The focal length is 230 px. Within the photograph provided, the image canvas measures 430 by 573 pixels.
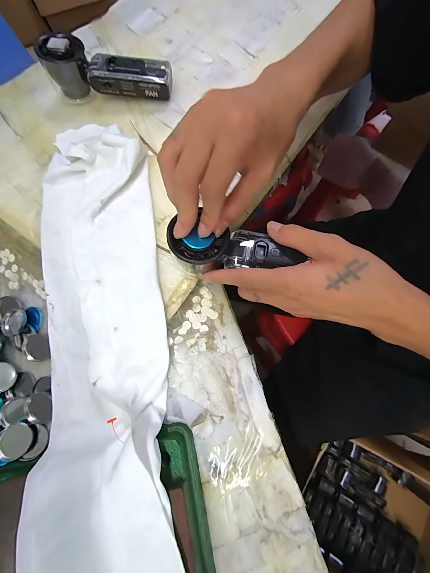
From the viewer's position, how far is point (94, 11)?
1667 millimetres

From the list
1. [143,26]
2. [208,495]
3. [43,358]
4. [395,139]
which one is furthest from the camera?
[395,139]

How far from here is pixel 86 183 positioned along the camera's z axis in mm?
289

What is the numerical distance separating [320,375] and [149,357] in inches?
16.72

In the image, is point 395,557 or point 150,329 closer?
point 150,329

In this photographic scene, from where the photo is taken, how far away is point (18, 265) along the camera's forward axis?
0.28m

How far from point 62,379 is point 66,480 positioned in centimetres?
8.8

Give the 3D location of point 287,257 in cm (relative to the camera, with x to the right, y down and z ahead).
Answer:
(6.8, -2.7, 21.8)

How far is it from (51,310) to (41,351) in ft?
0.15

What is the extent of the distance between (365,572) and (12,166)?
53.59 inches

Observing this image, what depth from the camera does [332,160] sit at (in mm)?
653

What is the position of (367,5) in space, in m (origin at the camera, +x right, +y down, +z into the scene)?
(0.154, -0.285, 0.236)

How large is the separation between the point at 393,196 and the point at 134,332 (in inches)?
26.75

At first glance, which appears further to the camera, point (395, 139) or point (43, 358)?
point (395, 139)

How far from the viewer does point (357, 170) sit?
62.1cm

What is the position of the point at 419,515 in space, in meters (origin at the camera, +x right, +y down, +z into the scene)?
(0.701, 0.784, 0.794)

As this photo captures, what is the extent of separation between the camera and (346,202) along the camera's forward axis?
1122 millimetres

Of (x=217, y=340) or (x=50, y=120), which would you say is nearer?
(x=217, y=340)

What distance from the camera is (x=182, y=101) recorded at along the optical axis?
0.34 meters

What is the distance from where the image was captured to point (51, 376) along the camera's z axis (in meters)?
0.24

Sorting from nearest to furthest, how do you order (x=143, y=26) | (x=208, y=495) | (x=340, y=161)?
(x=208, y=495)
(x=143, y=26)
(x=340, y=161)

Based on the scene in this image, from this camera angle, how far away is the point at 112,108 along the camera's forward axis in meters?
0.33

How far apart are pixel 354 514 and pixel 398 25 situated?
3.941 feet
